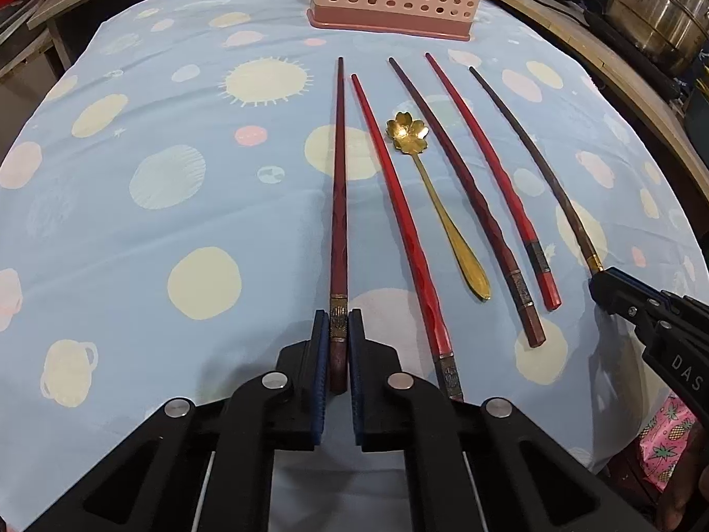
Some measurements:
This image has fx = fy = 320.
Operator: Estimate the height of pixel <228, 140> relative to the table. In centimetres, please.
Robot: 0.0 cm.
